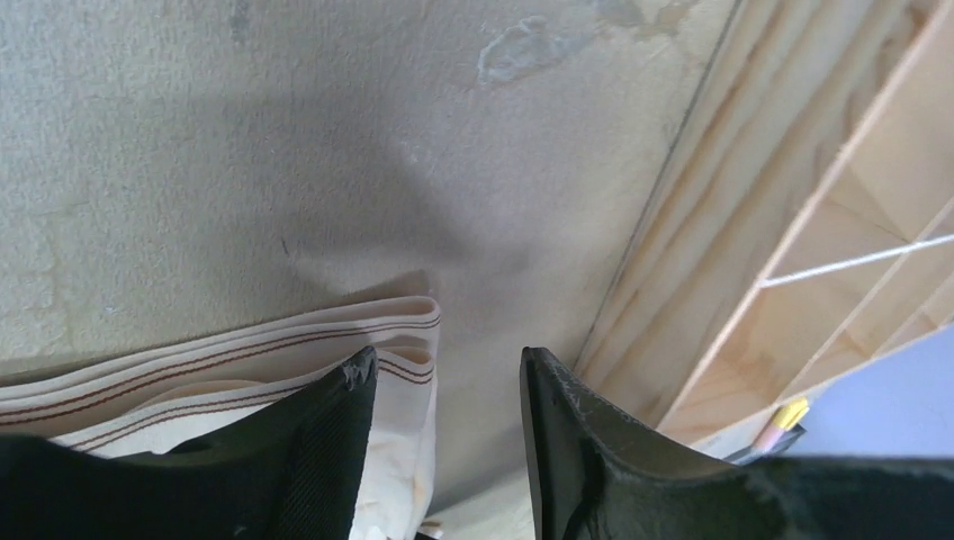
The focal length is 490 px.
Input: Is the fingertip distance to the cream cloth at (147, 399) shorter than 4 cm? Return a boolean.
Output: False
